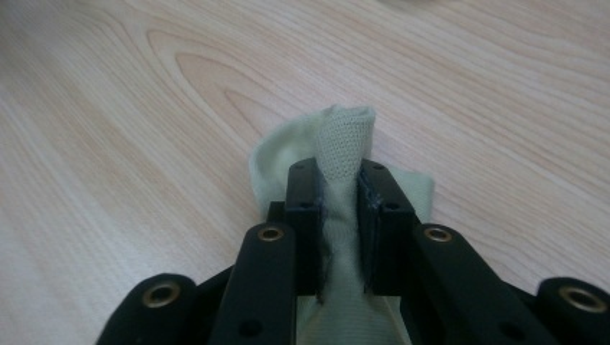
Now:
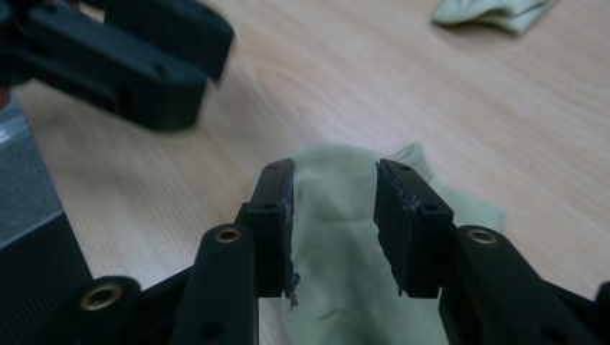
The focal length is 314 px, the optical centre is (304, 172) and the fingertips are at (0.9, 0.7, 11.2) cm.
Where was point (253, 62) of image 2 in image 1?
[171, 45]
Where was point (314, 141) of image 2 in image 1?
[243, 126]
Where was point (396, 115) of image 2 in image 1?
[337, 87]
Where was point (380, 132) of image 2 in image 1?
[320, 108]
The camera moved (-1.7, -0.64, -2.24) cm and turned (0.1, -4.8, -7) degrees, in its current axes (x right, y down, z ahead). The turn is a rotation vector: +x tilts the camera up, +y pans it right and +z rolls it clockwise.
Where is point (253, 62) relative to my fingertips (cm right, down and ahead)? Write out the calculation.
Same point in image 1: (171, 45)
Lens distortion: small
Corrected for the turn = (171, 45) rotated by (-0.1, 4.8, 7) degrees = (217, 36)
Disparity in x = 217 - 253 = -36 px
Pixels from centre = 217 - 304 = -87 px
Depth = (focal length × move right - pixels from centre × move ahead) / disparity = (314 × (-1.7) - (-87) × (-2.24)) / (-36) = (-533.8 - 194.88) / (-36) = -728.68 / (-36) = 20.2 cm
Right of the camera = (x - centre x) × depth / focal length = (253 - 304) × 20.2 / 314 = -3.3 cm
Down from the camera = (y - centre y) × depth / focal length = (62 - 172) × 20.2 / 314 = -7.1 cm
From the fingertips = (right, down, depth) - fingertips = (-3.3, -7.1, 20.2) - (0.9, 0.7, 11.2) = (-4.2, -7.8, 9.0) cm
Would the fingertips close on that exact spot? no
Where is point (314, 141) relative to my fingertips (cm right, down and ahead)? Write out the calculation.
Same point in image 1: (243, 126)
Lens distortion: small
Corrected for the turn = (243, 126) rotated by (-0.1, 4.8, 7) degrees = (276, 122)
Disparity in x = 276 - 314 = -38 px
Pixels from centre = 276 - 304 = -28 px
Depth = (focal length × move right - pixels from centre × move ahead) / disparity = (314 × (-1.7) - (-28) × (-2.24)) / (-38) = (-533.8 - 62.72) / (-38) = -596.52 / (-38) = 15.7 cm
Right of the camera = (x - centre x) × depth / focal length = (314 - 304) × 15.7 / 314 = 0.5 cm
Down from the camera = (y - centre y) × depth / focal length = (141 - 172) × 15.7 / 314 = -1.6 cm
From the fingertips = (right, down, depth) - fingertips = (0.5, -1.6, 15.7) - (0.9, 0.7, 11.2) = (-0.4, -2.3, 4.5) cm
Would the fingertips close on that exact spot? no
